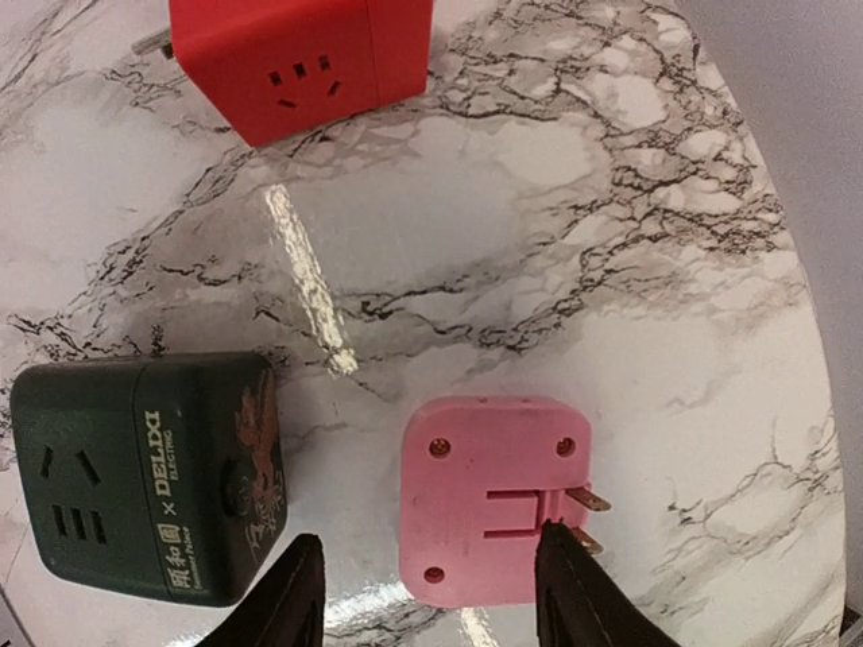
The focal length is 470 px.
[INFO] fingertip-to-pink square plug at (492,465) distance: 1.5 inches
